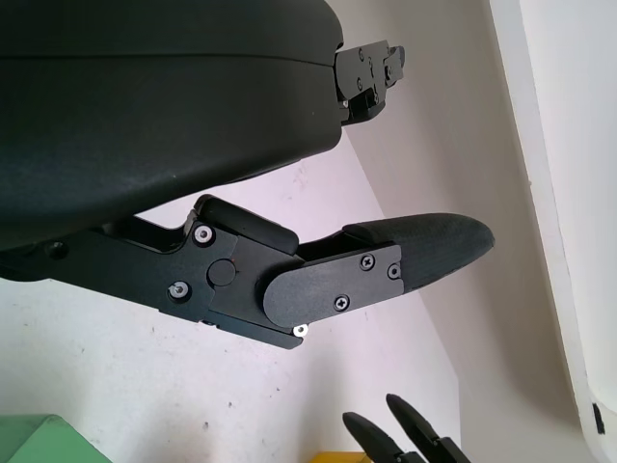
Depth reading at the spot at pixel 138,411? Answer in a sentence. The spot at pixel 138,411 appears at a camera distance of 21.0 cm.
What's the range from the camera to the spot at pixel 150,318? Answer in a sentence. The spot at pixel 150,318 appears at a camera distance of 23.3 cm.
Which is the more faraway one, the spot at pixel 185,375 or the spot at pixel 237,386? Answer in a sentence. Out of the spot at pixel 185,375 and the spot at pixel 237,386, the one further from the camera is the spot at pixel 237,386.
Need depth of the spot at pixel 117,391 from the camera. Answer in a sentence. From the viewpoint of this photo, the spot at pixel 117,391 is 20.3 cm away.
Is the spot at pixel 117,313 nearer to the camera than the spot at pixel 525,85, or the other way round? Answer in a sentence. Of the spot at pixel 525,85 and the spot at pixel 117,313, nearest the camera position is the spot at pixel 117,313.
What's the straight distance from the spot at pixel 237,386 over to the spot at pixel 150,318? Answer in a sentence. The straight-line distance between the spot at pixel 237,386 and the spot at pixel 150,318 is 9.1 cm.
